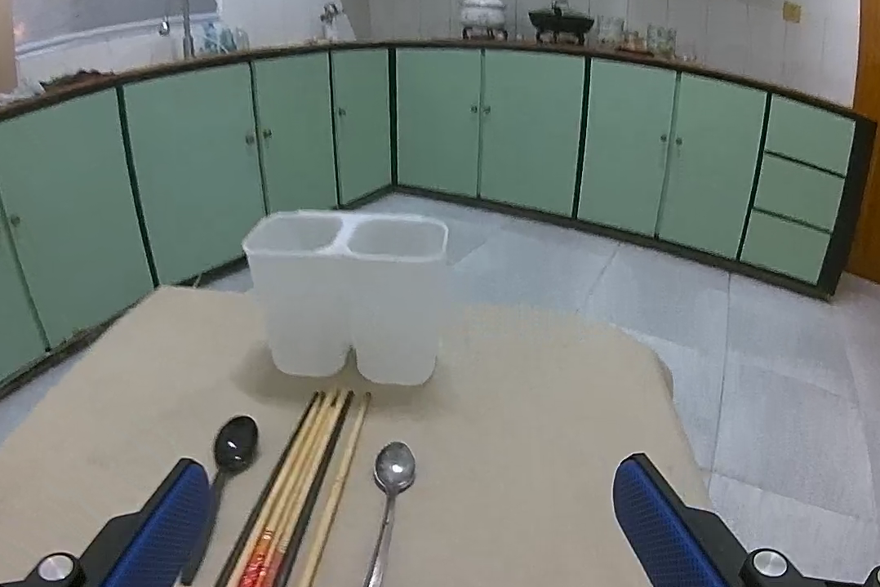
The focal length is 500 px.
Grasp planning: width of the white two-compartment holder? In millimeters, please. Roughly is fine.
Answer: ~147 millimetres.
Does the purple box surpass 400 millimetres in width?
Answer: Not found.
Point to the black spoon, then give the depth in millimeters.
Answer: (235, 442), 338 millimetres
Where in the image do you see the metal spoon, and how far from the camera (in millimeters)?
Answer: (384, 535), 285 millimetres
